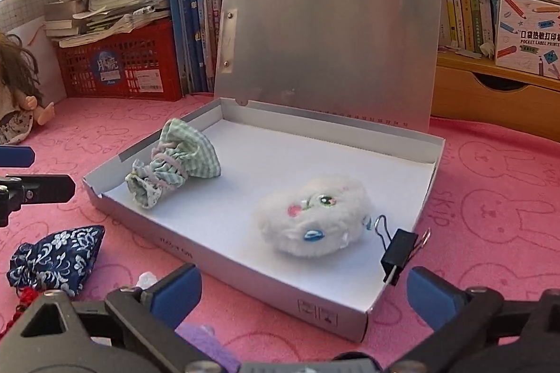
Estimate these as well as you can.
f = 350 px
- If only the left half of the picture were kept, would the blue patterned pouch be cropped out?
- no
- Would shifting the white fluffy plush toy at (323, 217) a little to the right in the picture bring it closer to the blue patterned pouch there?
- no
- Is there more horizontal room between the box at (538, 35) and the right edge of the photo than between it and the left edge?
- no
